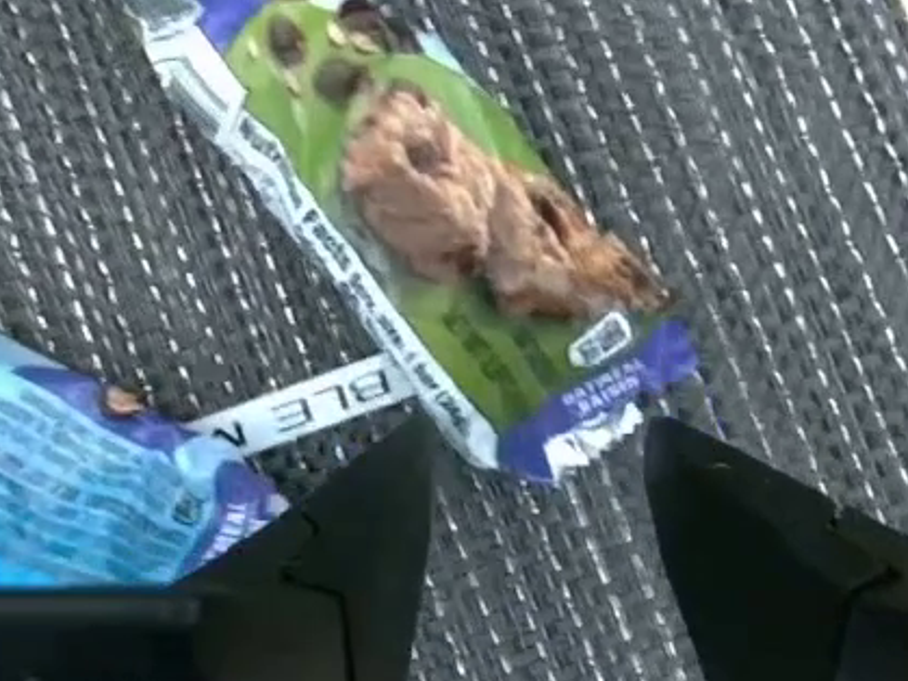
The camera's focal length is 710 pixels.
- Is the green-and-purple bar at x=425, y=189 to the gripper's left or to its right?
A: left B: right
- A: left
- How far forward must the end effector still travel before its fingertips draw even with the green-and-purple bar at x=425, y=189?
A: 0.02 metres B: 0.03 metres
- A: 0.02 metres
